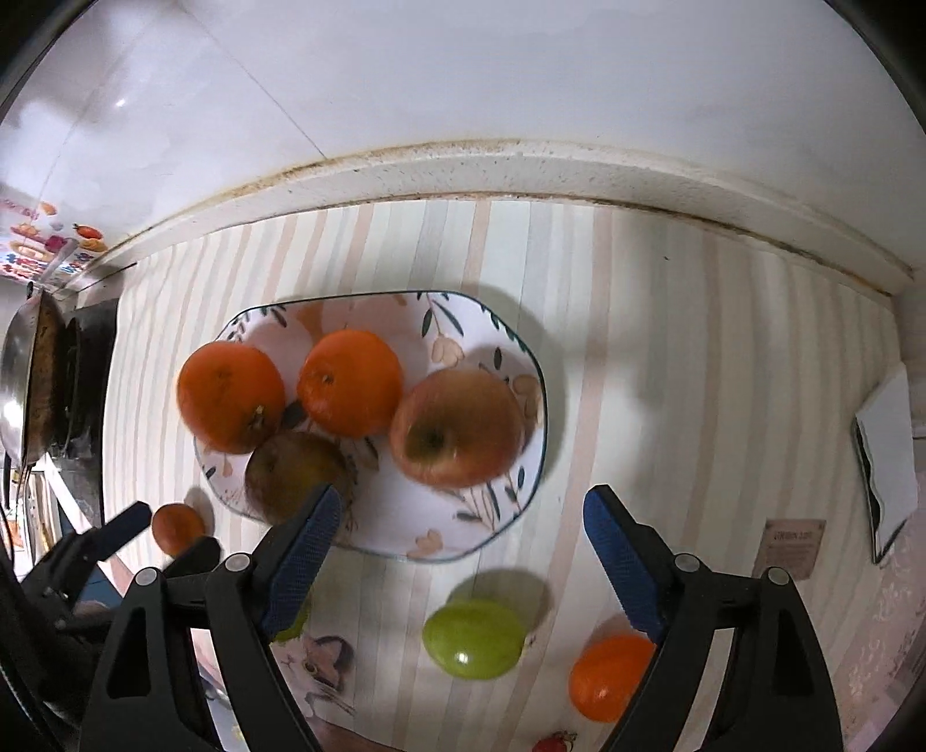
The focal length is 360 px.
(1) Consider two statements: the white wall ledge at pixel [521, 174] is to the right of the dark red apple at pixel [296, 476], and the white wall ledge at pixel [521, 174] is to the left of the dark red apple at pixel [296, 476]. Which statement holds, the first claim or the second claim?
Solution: The first claim.
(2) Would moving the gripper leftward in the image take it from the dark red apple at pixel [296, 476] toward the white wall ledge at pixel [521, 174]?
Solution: No.
